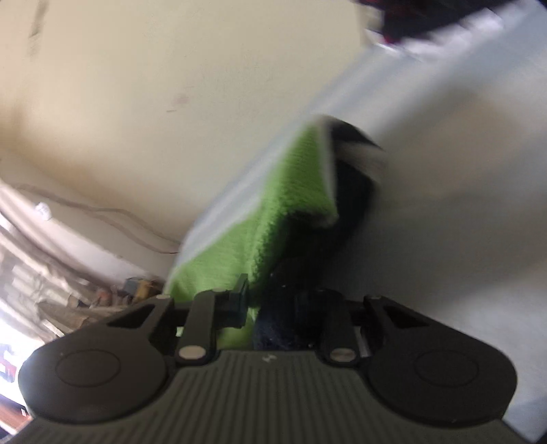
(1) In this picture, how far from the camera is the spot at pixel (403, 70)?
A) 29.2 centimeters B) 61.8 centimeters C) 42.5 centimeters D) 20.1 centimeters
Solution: A) 29.2 centimeters
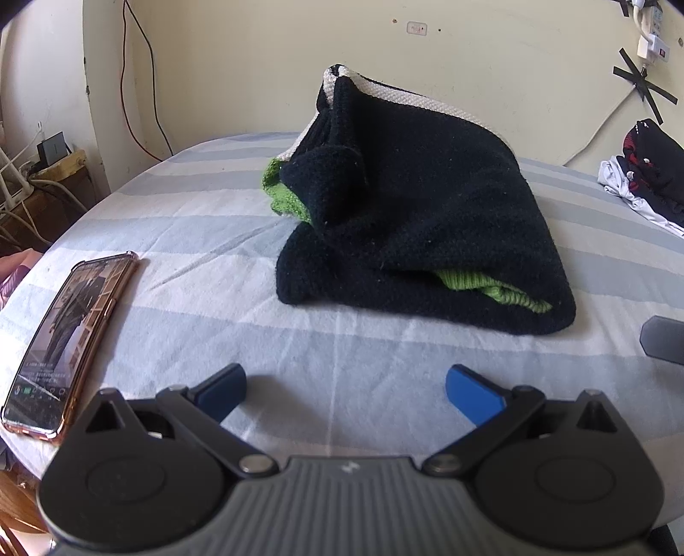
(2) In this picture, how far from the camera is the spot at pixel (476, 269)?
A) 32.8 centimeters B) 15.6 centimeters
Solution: B) 15.6 centimeters
